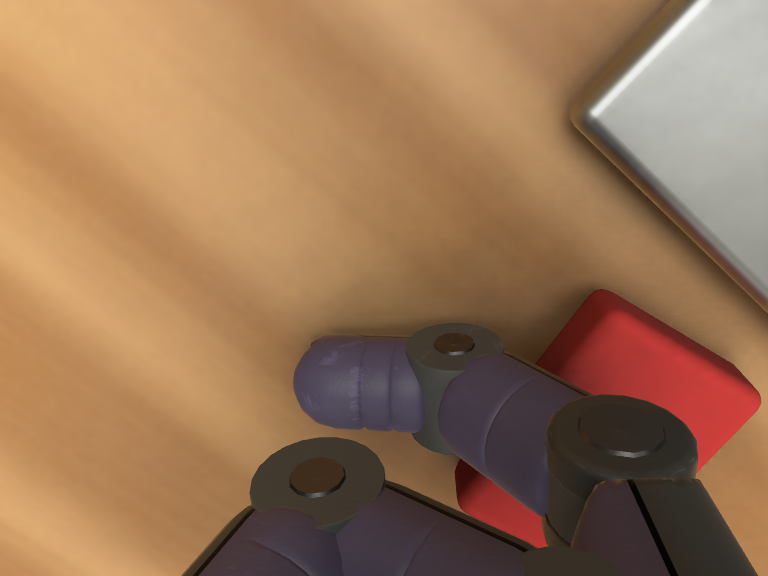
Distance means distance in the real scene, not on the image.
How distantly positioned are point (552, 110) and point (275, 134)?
1.86 inches

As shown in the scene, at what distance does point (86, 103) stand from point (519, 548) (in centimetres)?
9.8

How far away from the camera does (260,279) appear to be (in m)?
0.124

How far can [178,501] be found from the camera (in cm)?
14.5

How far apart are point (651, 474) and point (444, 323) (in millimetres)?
50

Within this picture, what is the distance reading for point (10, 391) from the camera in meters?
0.136

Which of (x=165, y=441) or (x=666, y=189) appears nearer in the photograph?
(x=666, y=189)

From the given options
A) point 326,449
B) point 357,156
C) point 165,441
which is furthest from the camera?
point 165,441

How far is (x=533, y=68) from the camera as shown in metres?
0.107

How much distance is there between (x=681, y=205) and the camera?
0.106 m

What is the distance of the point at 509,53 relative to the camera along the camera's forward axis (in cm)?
10.7

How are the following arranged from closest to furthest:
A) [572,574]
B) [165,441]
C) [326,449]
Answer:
1. [572,574]
2. [326,449]
3. [165,441]

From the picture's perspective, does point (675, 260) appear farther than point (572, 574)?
Yes

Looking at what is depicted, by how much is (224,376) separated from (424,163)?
5.8 cm

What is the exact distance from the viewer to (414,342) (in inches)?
4.57

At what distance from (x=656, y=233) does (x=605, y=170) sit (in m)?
0.015

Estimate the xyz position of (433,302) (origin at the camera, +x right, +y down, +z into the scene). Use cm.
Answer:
(0.9, 0.3, 12.4)

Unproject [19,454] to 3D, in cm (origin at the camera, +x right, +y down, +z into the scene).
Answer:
(-7.9, 3.6, 14.2)

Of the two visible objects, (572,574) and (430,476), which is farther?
(430,476)

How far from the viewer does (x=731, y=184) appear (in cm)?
10.4

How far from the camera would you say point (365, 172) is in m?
0.115

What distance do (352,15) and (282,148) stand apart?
25 mm

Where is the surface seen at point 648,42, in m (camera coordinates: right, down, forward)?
(0.039, -0.037, 0.098)
